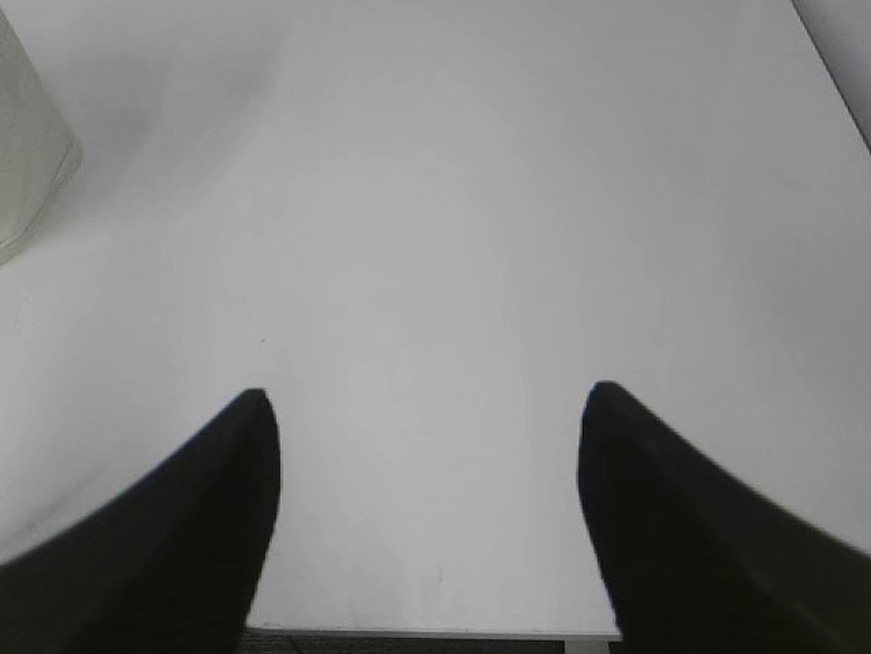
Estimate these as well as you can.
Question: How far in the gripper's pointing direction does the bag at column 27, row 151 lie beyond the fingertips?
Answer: The bag at column 27, row 151: 284 mm.

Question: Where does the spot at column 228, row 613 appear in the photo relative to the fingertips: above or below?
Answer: The spot at column 228, row 613 appears below the fingertips in the photo.

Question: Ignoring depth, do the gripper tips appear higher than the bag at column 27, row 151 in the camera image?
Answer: No.

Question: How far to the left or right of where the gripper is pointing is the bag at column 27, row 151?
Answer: It's 221 mm to the left.

